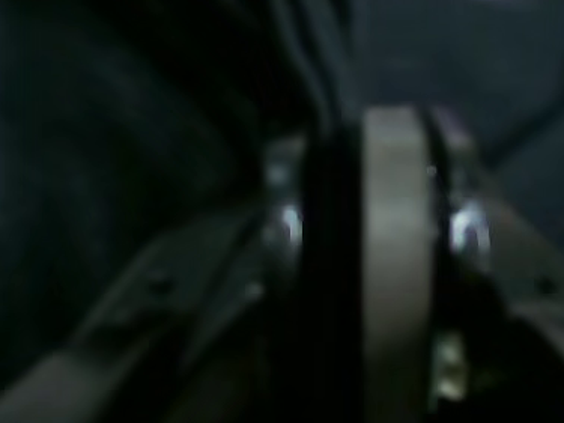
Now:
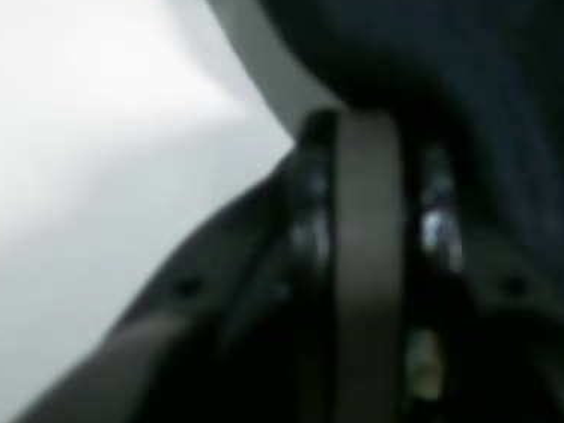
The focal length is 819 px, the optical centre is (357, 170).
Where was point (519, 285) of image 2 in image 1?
on the gripper
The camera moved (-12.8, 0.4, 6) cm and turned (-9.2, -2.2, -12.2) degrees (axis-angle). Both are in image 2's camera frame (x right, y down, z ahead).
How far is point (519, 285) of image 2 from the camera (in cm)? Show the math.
Same point in image 1: it moves with the camera, so can't triangulate
Estimated depth ~ 8.8 cm
